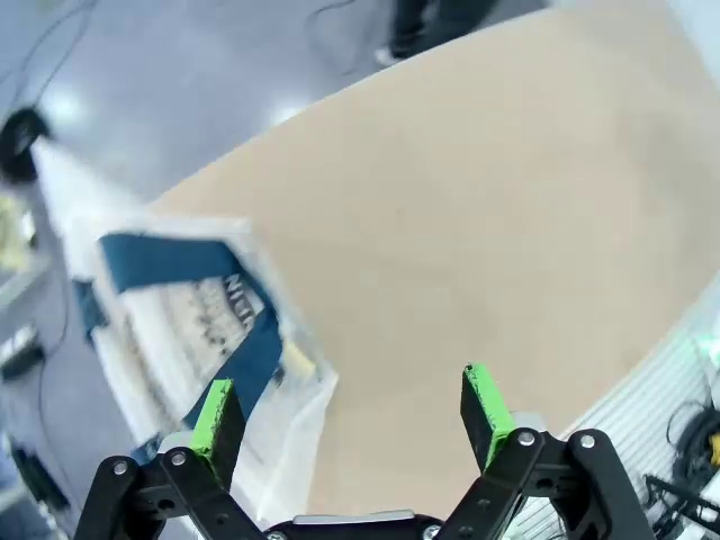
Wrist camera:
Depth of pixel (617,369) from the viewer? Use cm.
54.2 centimeters.

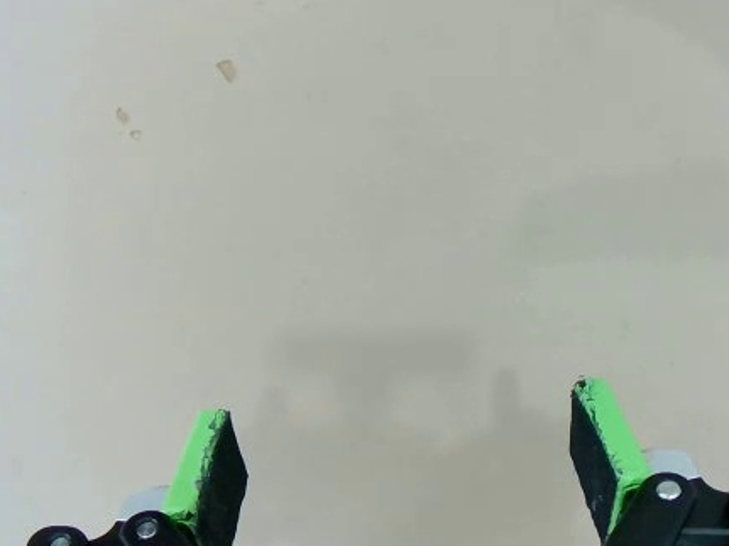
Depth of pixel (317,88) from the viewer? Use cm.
26.7 centimeters.

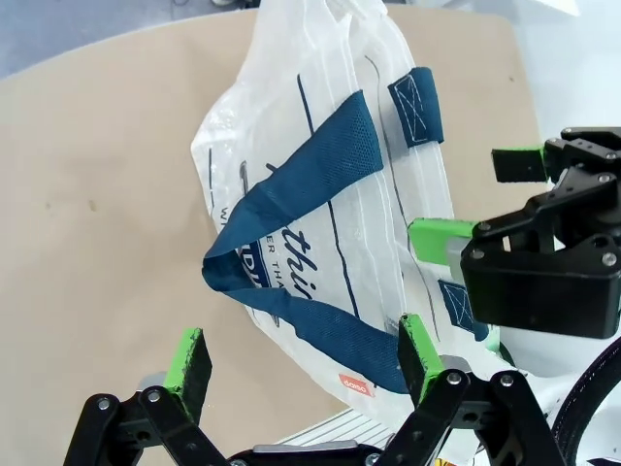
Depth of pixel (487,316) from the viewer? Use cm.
12.1 centimeters.

